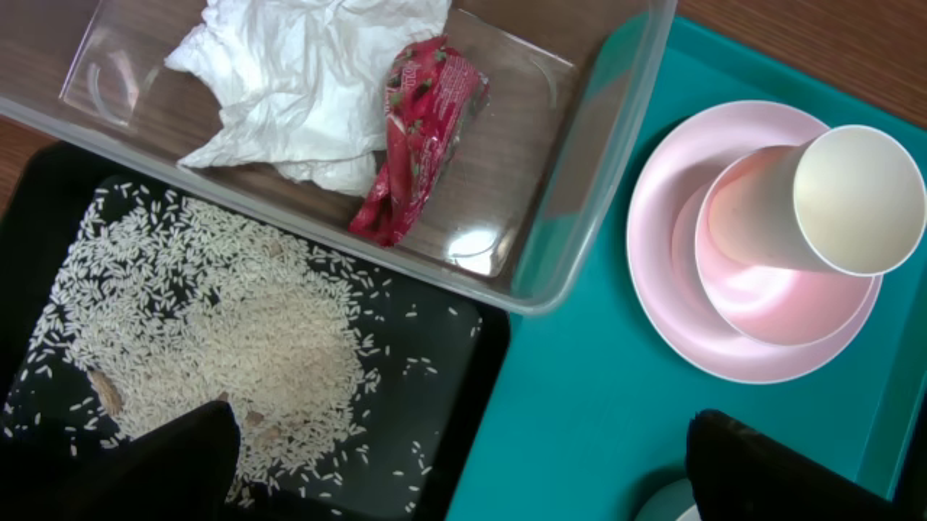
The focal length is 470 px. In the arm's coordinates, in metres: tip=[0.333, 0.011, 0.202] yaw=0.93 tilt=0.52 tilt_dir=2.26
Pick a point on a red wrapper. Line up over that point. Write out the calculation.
Red wrapper: pixel (436, 86)
Where the gripper would land: (418, 328)
Gap right in the image ≈ 0.006 m
Gap up in the image ≈ 0.138 m
Image right, in the arm's axes = (cos(yaw), sin(yaw)) = (cos(0.93), sin(0.93)) = (0.598, 0.802)
Image up, in the arm's axes = (-sin(yaw), cos(yaw)) = (-0.802, 0.598)
Move = gap right * image right + gap up * image up = 0.006 * (0.598, 0.802) + 0.138 * (-0.802, 0.598) = (-0.107, 0.087) m
Target = tip + move = (0.333, 0.011) + (-0.107, 0.087) = (0.226, 0.098) m
Length of the move = sqrt((-0.107)^2 + 0.087^2) = 0.138 m
Lined up before moving (within 0.02 m)? 0.138 >= 0.02, so no
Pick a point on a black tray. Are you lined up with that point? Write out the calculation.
Black tray: pixel (429, 413)
Where the gripper would land: (418, 328)
Gap right in the image ≈ 0.008 m
Gap up in the image ≈ -0.054 m
Image right, in the arm's axes = (cos(yaw), sin(yaw)) = (cos(0.93), sin(0.93)) = (0.598, 0.802)
Image up, in the arm's axes = (-sin(yaw), cos(yaw)) = (-0.802, 0.598)
Move = gap right * image right + gap up * image up = 0.008 * (0.598, 0.802) + (-0.054) * (-0.802, 0.598) = (0.048, -0.026) m
Target = tip + move = (0.333, 0.011) + (0.048, -0.026) = (0.381, -0.015) m
Length of the move = sqrt(0.048^2 + (-0.026)^2) = 0.055 m
Lined up (within 0.02 m)? 0.055 >= 0.02, so no
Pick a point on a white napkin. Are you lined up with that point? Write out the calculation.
White napkin: pixel (287, 57)
Where the gripper would land: (418, 328)
Gap right in the image ≈ -0.076 m
Gap up in the image ≈ 0.154 m
Image right, in the arm's axes = (cos(yaw), sin(yaw)) = (cos(0.93), sin(0.93)) = (0.598, 0.802)
Image up, in the arm's axes = (-sin(yaw), cos(yaw)) = (-0.802, 0.598)
Move = gap right * image right + gap up * image up = -0.076 * (0.598, 0.802) + 0.154 * (-0.802, 0.598) = (-0.169, 0.031) m
Target = tip + move = (0.333, 0.011) + (-0.169, 0.031) = (0.164, 0.042) m
Length of the move = sqrt((-0.169)^2 + 0.031^2) = 0.172 m
Lined up (within 0.02 m)? 0.172 >= 0.02, so no
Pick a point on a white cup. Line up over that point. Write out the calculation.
White cup: pixel (819, 210)
Where the gripper would land: (418, 328)
Gap right in the image ≈ 0.222 m
Gap up in the image ≈ 0.072 m
Image right, in the arm's axes = (cos(yaw), sin(yaw)) = (cos(0.93), sin(0.93)) = (0.598, 0.802)
Image up, in the arm's axes = (-sin(yaw), cos(yaw)) = (-0.802, 0.598)
Move = gap right * image right + gap up * image up = 0.222 * (0.598, 0.802) + 0.072 * (-0.802, 0.598) = (0.075, 0.221) m
Target = tip + move = (0.333, 0.011) + (0.075, 0.221) = (0.408, 0.232) m
Length of the move = sqrt(0.075^2 + 0.221^2) = 0.233 m
Lined up before moving (within 0.02 m)? 0.233 >= 0.02, so no
